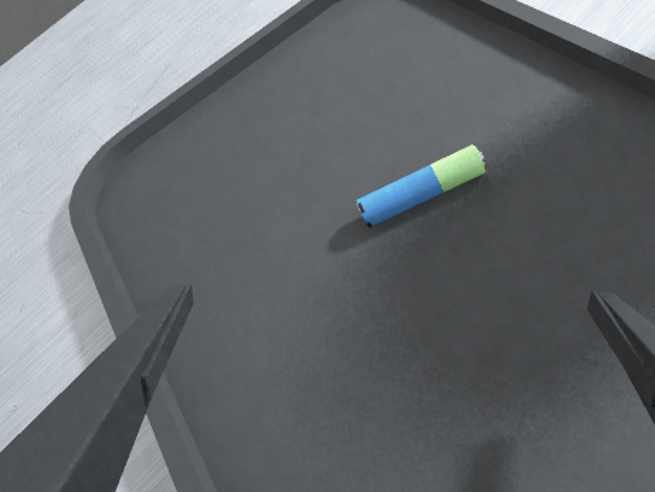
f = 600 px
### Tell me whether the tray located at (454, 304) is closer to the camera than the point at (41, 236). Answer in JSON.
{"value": true}

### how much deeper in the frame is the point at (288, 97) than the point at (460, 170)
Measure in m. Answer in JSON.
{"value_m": 0.072}

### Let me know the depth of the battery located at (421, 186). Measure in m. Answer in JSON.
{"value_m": 0.197}

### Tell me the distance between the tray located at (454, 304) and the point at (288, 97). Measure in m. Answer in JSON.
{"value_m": 0.135}

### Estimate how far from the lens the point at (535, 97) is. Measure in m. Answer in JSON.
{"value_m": 0.213}

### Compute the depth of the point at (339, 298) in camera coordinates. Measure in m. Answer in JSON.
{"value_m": 0.196}

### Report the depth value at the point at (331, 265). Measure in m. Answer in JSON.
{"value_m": 0.205}

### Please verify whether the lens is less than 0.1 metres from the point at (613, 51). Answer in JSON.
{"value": false}

